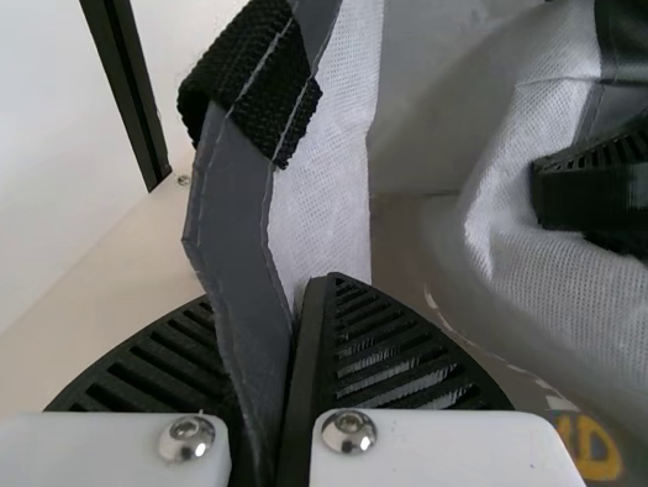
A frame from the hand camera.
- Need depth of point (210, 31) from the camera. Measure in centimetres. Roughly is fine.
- Its depth is about 47 cm.
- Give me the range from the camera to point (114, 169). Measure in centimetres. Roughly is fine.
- It's about 45 cm away.
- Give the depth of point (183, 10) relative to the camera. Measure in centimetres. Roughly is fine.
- It's roughly 42 cm from the lens.
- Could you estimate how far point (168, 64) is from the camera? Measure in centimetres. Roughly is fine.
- 44 cm from the camera.
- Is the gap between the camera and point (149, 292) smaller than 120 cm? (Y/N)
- Y
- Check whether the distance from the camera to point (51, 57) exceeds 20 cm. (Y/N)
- Y
